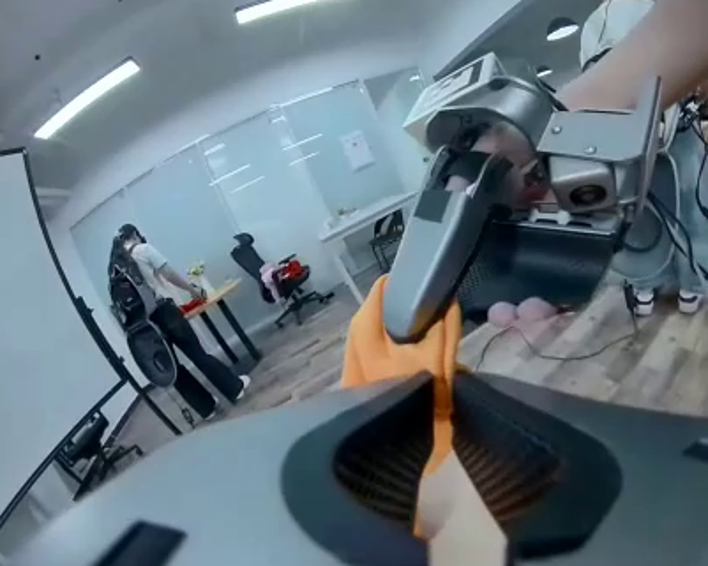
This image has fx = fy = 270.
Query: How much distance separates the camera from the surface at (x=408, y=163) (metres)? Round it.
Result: 3.37 metres
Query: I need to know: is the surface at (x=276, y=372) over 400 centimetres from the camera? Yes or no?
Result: no
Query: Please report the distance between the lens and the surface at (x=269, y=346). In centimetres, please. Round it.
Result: 294 centimetres
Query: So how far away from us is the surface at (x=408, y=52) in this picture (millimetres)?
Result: 2902 millimetres
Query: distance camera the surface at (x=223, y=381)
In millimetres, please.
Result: 2254 millimetres
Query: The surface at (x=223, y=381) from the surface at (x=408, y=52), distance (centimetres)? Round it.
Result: 449 centimetres
